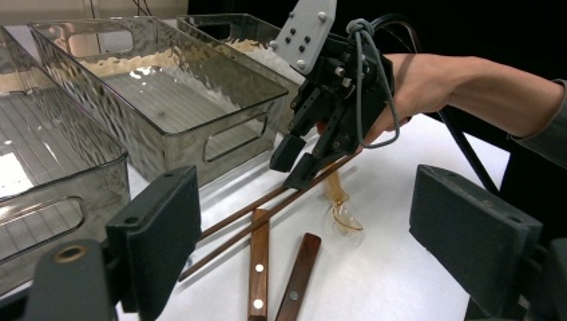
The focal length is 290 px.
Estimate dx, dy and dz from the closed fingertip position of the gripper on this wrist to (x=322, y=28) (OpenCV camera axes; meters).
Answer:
(0.018, -0.099, 0.088)

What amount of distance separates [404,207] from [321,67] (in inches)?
7.49

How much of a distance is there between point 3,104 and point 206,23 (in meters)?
0.30

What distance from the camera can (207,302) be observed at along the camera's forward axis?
8.03 inches

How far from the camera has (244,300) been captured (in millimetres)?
211

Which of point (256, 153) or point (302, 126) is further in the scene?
point (256, 153)

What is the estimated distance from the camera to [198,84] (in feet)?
1.37

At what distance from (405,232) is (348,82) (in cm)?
16.9

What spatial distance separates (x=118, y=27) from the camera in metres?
0.39

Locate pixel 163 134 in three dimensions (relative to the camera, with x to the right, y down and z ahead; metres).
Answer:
(-0.090, -0.020, 0.219)

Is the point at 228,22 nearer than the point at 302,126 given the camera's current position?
No

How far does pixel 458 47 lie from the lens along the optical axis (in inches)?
37.25

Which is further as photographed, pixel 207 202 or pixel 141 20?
pixel 141 20

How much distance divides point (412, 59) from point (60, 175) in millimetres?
334

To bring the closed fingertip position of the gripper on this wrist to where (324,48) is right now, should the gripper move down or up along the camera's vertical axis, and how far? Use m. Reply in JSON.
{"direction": "up", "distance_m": 0.091}

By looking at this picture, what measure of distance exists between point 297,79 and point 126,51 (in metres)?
0.27

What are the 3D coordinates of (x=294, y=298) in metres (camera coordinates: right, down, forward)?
(0.008, 0.100, 0.209)

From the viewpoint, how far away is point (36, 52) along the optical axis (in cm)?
33.1

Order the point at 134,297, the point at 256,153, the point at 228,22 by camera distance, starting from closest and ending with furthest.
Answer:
1. the point at 134,297
2. the point at 256,153
3. the point at 228,22

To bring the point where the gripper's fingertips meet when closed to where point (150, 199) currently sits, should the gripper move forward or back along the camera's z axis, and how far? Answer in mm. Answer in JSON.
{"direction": "back", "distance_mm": 40}

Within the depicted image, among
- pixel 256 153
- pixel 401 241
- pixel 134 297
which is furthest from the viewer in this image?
pixel 256 153

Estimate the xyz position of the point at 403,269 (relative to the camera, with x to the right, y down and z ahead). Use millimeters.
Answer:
(108, 98, 261)

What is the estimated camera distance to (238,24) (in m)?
0.54

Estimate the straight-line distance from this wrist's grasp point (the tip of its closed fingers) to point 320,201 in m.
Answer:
0.20

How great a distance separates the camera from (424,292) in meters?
0.25

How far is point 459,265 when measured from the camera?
3.08 inches

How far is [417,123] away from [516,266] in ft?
1.59
